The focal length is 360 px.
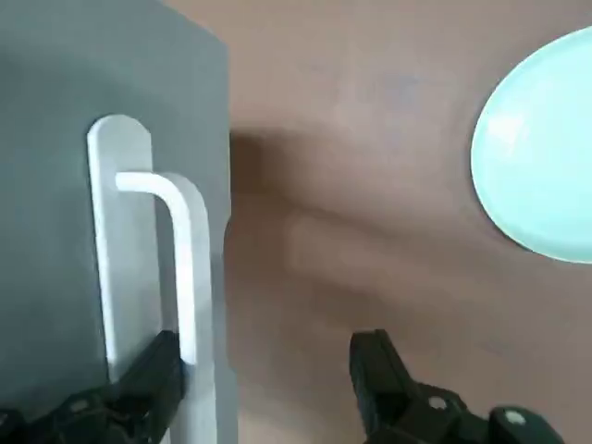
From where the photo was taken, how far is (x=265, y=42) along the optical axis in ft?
1.19

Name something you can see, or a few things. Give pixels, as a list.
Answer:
- metal handle (177,260)

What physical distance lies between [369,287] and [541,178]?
18.5cm

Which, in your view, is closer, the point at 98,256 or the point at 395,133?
the point at 98,256

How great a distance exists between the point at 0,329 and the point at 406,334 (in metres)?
0.34

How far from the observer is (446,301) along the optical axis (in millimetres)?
351

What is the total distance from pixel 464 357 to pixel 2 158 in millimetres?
387

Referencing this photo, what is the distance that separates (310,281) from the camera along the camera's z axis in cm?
39.4

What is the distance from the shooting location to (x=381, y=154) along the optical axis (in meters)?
0.35

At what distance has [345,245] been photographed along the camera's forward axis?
37.4 centimetres

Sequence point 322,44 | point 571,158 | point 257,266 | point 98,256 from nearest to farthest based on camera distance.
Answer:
point 98,256
point 571,158
point 322,44
point 257,266

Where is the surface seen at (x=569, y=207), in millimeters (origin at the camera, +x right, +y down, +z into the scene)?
(232, -16, 304)

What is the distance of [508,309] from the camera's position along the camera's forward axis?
13.16 inches

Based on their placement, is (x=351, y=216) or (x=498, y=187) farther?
(x=351, y=216)

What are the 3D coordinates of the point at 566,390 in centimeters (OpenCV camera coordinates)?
(24.9, 15.4, 33.1)

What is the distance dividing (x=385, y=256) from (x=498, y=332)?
0.419ft

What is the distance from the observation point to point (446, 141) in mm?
327

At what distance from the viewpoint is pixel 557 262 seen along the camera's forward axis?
0.32m
